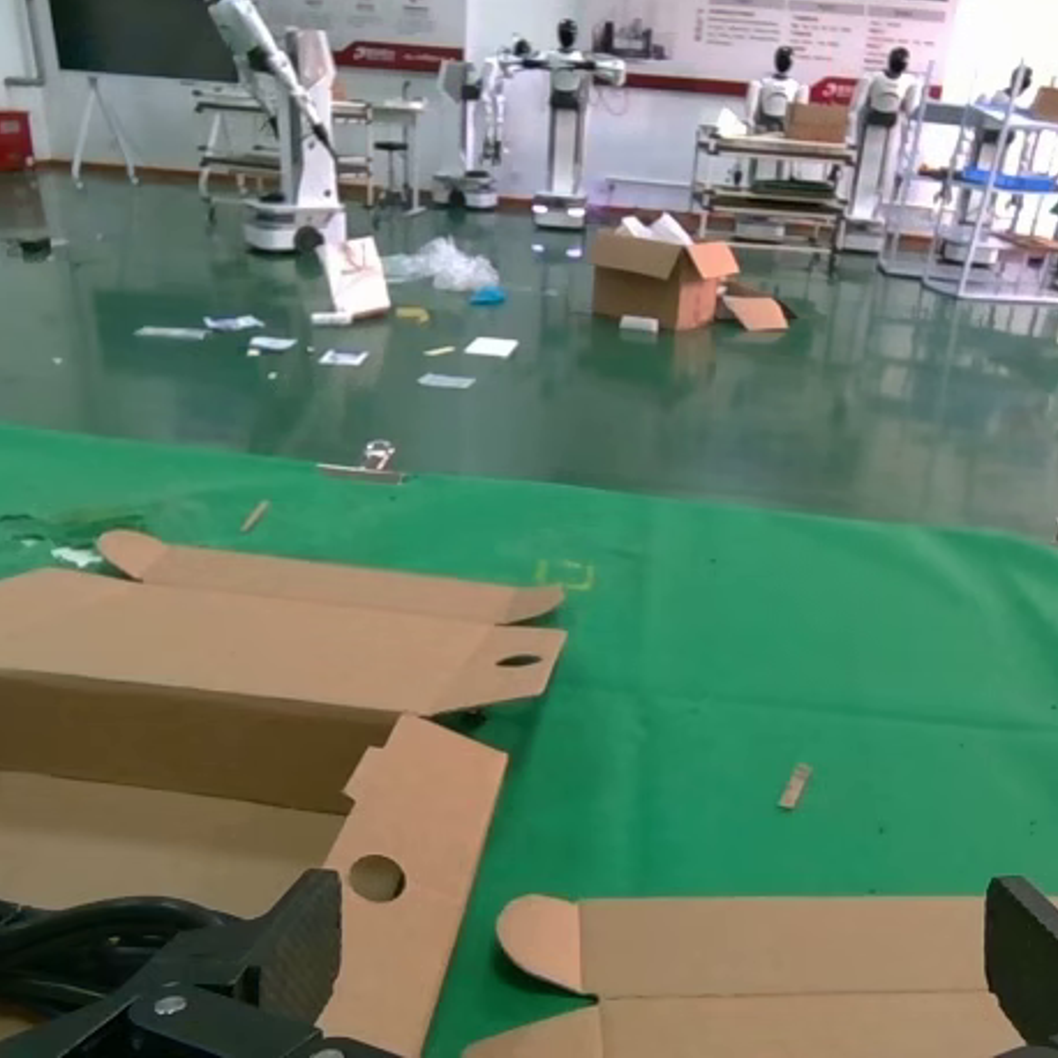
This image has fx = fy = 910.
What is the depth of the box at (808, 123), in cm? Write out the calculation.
Actual span ≈ 35.0 cm
Opposite edges: (786, 123), (848, 123)
Span in the image = 848 - 786 = 62 px
Depth = focal length * actual span / span in the image = 910 * 35.0 / 62 = 513.7 cm
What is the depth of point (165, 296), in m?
3.809
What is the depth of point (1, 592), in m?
0.497
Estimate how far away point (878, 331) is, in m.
4.214
